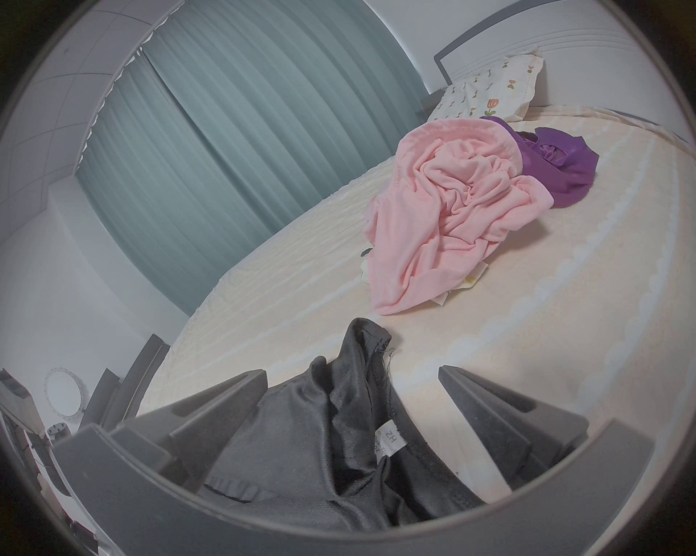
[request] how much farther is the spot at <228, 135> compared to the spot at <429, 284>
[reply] 34.6 inches
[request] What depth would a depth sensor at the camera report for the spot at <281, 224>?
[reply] 57.2 inches
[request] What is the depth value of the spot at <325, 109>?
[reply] 40.1 inches
